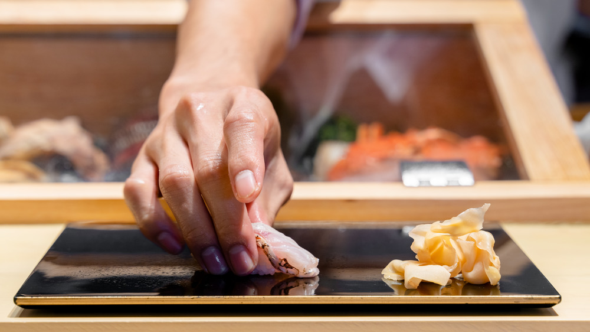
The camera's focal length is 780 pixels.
Actual length of the ginger pile, please. Reply in plain English.
Answer: 6.1cm.
Range to the ginger pile? Reply in plain English.
Answer: I'd say 40.6cm.
